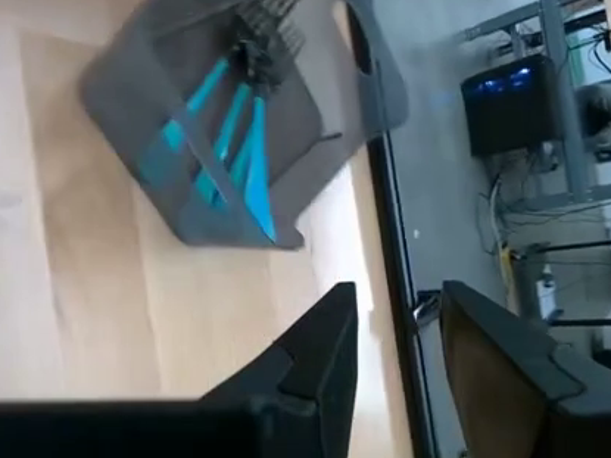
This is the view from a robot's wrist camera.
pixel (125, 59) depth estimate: 9.1 in
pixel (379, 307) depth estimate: 17.3 in
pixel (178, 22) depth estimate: 11.8 in
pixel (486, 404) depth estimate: 3.2 in
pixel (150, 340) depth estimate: 10.9 in
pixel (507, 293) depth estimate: 112.5 in
